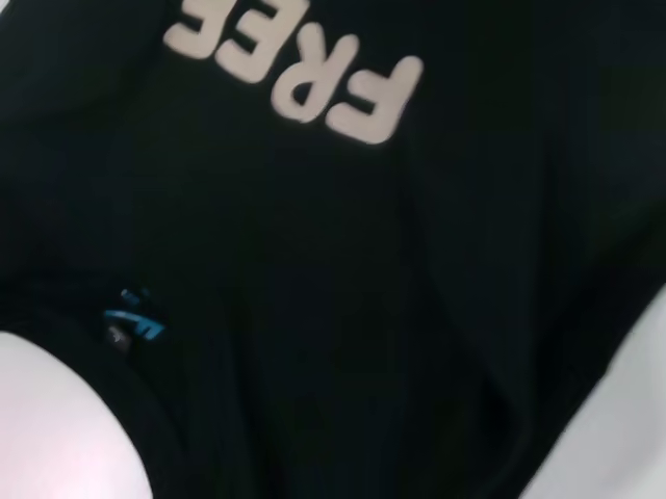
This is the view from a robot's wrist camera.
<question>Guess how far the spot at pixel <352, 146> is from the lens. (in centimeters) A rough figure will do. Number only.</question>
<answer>31</answer>
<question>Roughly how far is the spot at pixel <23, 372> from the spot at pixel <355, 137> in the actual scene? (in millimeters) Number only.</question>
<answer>227</answer>
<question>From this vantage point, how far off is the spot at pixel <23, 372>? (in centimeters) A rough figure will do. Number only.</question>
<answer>36</answer>
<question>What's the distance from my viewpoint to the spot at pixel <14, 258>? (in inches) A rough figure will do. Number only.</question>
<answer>15</answer>
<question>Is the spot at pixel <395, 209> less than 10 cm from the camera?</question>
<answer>no</answer>
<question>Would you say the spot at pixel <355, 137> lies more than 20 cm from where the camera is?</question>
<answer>yes</answer>
